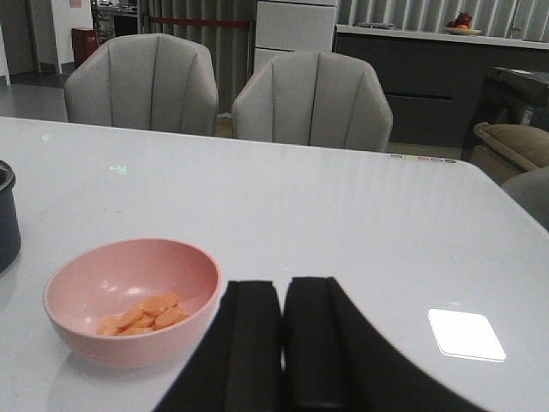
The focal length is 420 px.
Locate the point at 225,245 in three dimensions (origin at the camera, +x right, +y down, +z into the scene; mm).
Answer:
(-57, 60, 511)

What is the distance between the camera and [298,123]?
1331mm

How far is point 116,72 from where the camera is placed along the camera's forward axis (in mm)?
1361

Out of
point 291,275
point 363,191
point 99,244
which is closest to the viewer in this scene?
point 291,275

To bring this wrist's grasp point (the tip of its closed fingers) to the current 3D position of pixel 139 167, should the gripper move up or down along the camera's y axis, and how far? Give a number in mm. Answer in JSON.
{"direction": "up", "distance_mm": 81}

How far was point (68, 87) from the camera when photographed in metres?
1.294

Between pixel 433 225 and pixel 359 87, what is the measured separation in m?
0.756

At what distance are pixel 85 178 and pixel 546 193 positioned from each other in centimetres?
74.1

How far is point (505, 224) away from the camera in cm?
62.6

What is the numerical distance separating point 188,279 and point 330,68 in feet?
3.524

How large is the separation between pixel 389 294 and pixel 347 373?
0.392 metres

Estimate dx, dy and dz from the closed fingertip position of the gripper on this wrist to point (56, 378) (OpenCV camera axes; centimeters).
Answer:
(-16.4, 10.4, 20.0)

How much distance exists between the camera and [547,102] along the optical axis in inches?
60.20

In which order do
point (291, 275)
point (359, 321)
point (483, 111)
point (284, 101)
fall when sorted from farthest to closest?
point (483, 111), point (284, 101), point (291, 275), point (359, 321)

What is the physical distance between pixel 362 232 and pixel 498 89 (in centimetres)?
169.3

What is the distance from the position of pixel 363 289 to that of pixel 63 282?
0.939 ft

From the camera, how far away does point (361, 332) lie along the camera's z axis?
86 millimetres

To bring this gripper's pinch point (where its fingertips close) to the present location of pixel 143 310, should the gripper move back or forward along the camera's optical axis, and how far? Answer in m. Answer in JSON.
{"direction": "forward", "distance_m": 0.252}

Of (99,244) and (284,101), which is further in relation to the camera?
(284,101)

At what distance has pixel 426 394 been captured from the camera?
0.222ft

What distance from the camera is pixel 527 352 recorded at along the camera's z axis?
383 millimetres

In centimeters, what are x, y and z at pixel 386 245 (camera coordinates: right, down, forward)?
(14.6, 6.3, 54.1)

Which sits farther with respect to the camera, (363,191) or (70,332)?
(363,191)

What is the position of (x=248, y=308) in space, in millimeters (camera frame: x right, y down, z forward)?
(-5, 26, 96)

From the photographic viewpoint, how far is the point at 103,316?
36.6 centimetres

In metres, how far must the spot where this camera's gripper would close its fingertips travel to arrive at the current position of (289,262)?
0.374

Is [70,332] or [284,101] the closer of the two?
[70,332]
